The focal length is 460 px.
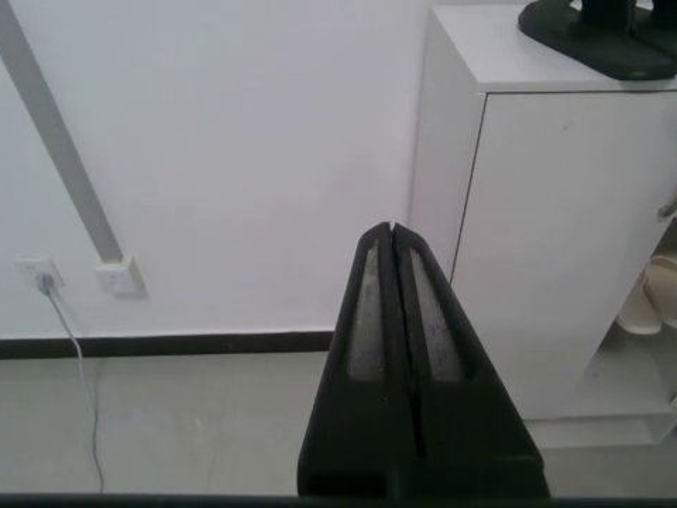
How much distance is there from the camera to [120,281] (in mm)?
815

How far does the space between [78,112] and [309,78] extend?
0.313 meters

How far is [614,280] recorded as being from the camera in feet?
1.662

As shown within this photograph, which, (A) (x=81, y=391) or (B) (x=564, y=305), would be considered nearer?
(B) (x=564, y=305)

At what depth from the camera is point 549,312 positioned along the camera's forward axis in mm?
541

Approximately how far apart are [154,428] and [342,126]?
653 mm

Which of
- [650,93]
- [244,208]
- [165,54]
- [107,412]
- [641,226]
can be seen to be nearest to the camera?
[650,93]

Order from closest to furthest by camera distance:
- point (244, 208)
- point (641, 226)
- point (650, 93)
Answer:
point (650, 93)
point (641, 226)
point (244, 208)

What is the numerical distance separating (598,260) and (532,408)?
0.316m

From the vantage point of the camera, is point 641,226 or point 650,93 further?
point 641,226

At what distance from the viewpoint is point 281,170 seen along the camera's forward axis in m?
0.693

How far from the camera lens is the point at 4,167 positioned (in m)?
0.691

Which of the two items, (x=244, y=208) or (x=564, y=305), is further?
(x=244, y=208)

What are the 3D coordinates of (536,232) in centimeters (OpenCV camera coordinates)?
(19.6, -2.2, 45.4)

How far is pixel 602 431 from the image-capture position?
82.0 centimetres

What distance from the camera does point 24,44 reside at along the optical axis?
1.886ft

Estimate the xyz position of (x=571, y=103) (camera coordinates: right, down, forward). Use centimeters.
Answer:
(18.6, -12.0, 36.4)

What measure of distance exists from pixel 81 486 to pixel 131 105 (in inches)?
24.72

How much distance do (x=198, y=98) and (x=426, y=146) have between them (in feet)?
1.003

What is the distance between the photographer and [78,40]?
0.572 m

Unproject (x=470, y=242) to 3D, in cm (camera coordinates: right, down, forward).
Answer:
(13.1, -1.2, 45.8)

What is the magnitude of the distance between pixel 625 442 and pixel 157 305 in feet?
2.954

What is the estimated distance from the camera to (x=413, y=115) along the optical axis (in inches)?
24.99
